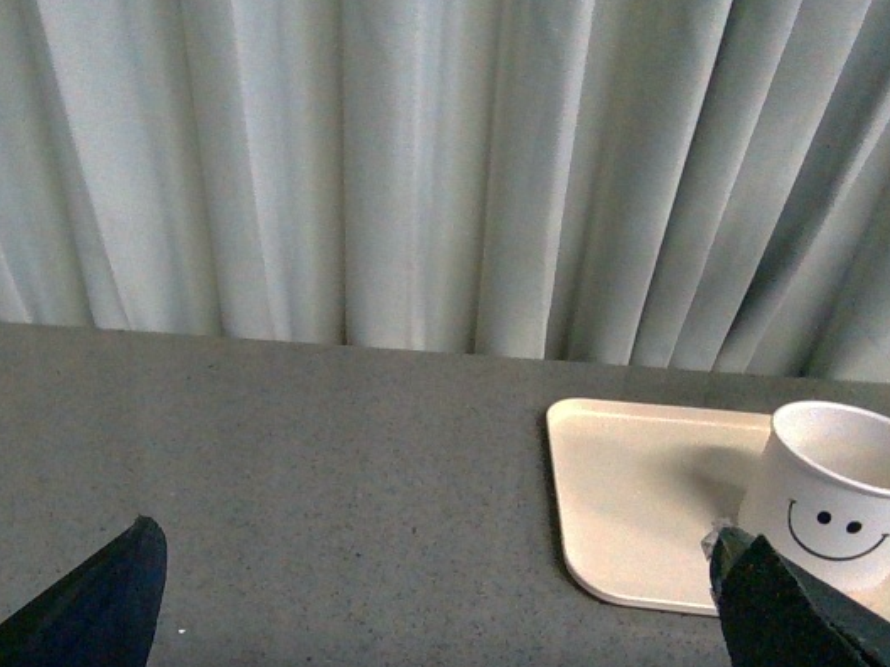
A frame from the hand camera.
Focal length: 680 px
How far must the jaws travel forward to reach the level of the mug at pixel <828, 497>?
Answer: 20.6 centimeters along the approach axis.
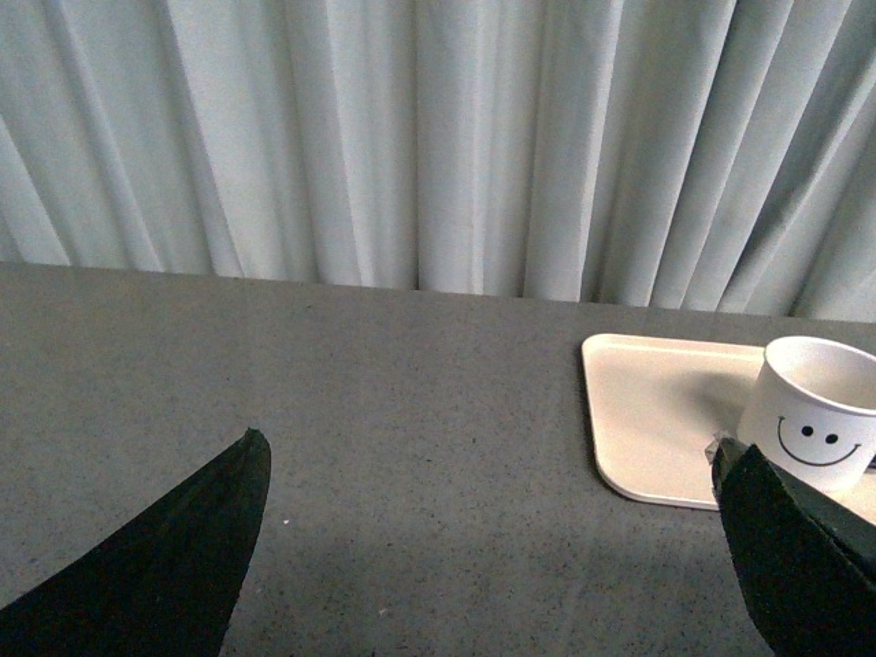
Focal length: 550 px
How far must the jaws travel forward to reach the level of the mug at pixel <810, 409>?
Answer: 20.6 centimeters along the approach axis.
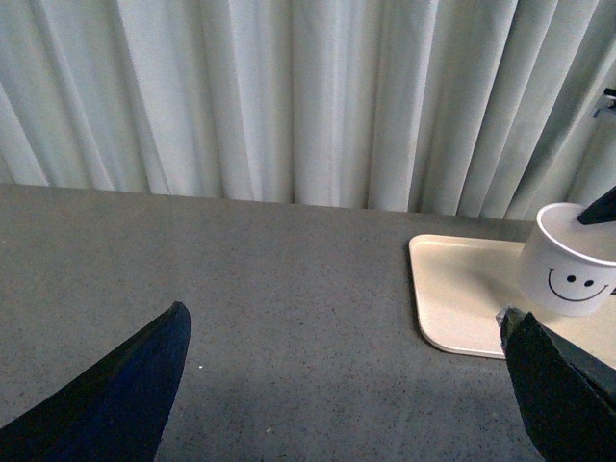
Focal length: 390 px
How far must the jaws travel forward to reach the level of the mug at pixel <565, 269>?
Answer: 21.7 centimeters along the approach axis.
